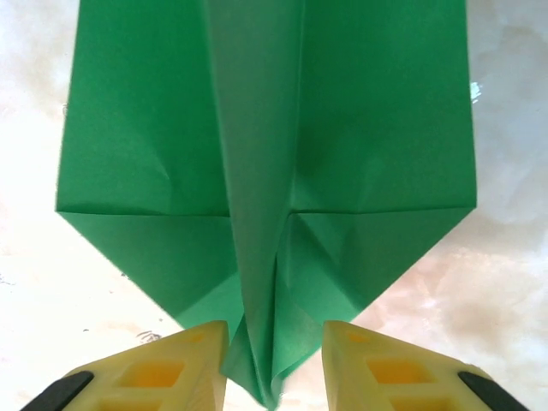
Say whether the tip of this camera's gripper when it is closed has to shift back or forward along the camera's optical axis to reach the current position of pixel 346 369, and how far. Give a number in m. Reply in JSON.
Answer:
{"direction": "back", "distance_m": 0.027}

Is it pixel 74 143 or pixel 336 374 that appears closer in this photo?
pixel 336 374

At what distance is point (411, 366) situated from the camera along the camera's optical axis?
0.228ft

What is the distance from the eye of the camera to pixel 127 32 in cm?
8.6

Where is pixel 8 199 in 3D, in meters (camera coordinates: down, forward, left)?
(-0.003, 0.113, 0.091)

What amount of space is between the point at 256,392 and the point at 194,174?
0.074 m

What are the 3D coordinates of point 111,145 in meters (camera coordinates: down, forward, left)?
(-0.019, 0.098, 0.047)

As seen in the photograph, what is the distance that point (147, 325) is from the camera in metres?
0.138

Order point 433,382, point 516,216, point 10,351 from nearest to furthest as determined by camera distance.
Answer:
point 433,382 < point 516,216 < point 10,351

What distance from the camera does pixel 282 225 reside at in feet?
0.324

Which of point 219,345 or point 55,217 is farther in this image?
point 55,217

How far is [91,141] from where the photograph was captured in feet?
0.320

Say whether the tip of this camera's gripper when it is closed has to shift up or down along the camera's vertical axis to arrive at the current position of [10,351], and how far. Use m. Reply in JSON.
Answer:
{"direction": "down", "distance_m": 0.030}

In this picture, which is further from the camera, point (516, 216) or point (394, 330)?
point (394, 330)

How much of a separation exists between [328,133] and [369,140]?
0.011 meters

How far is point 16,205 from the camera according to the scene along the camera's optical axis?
0.374 ft

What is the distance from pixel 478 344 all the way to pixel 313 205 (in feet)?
0.301

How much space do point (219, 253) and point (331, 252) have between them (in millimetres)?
36

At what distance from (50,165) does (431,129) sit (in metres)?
0.115

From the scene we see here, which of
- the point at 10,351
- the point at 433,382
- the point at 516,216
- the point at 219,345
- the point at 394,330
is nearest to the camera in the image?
the point at 433,382

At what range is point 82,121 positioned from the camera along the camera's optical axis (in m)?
0.095

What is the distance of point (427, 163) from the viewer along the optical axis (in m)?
0.094

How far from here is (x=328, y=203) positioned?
98mm

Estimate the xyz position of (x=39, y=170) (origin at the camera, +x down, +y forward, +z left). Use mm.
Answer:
(-12, 107, 75)

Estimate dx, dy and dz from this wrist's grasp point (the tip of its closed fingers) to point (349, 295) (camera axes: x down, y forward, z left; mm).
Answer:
(-8, 12, -23)

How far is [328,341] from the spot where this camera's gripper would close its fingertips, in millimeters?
15
